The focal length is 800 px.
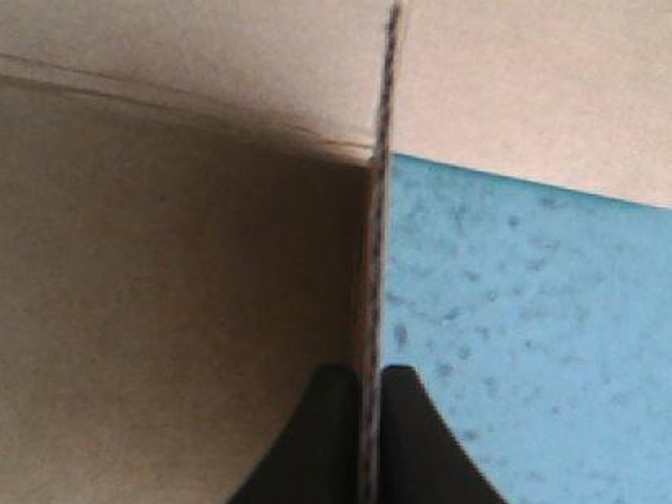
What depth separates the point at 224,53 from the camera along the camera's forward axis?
0.171m

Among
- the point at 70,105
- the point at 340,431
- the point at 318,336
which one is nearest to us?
the point at 340,431

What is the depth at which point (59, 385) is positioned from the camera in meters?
0.169

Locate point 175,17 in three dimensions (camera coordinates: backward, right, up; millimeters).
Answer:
(-166, -33, 49)

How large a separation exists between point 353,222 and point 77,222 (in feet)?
0.201

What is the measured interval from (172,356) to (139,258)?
23mm

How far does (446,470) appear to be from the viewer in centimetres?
9.0

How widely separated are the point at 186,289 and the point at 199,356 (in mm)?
15

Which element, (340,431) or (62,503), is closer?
(340,431)

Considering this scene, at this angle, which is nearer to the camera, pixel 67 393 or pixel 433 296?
pixel 67 393

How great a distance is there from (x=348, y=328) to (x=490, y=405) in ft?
0.162

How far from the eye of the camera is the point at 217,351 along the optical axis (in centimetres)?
18.1

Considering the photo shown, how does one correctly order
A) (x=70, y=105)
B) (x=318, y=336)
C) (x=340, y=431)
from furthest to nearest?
(x=318, y=336), (x=70, y=105), (x=340, y=431)

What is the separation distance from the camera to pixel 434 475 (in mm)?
89

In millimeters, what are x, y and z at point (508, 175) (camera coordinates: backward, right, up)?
(-205, 44, 20)

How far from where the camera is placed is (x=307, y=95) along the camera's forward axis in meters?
0.180

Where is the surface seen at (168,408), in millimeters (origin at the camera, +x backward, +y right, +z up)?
(-179, -36, -34)

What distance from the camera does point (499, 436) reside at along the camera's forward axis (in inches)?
8.56

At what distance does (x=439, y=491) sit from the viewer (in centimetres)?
8.5

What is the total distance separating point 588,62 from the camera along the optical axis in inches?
8.27

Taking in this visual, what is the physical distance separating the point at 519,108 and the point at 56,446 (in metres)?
0.134

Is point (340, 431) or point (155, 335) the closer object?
point (340, 431)

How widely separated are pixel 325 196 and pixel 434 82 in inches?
1.55
